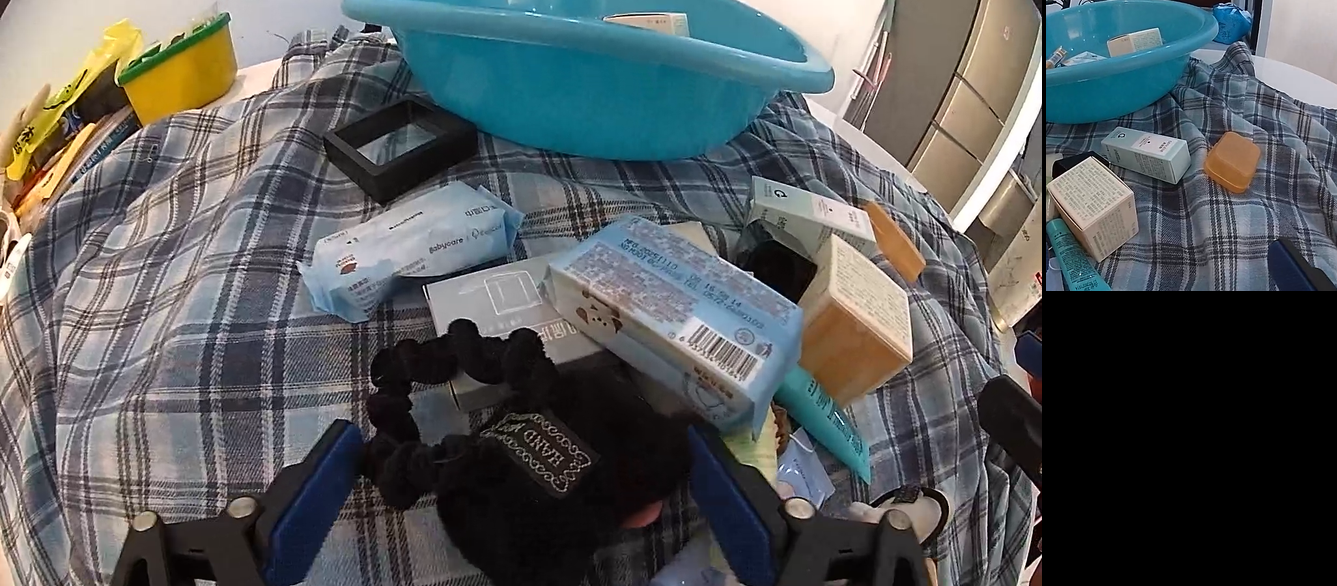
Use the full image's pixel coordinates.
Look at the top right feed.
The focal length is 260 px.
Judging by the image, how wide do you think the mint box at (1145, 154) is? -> Just about 1.5 inches.
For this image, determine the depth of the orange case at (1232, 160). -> Its depth is about 7.8 inches.
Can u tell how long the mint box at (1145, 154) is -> Roughly 3.3 inches.
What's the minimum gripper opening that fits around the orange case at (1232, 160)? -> About 1.6 inches across.
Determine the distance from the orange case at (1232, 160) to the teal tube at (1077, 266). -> Roughly 5.5 inches in a straight line.
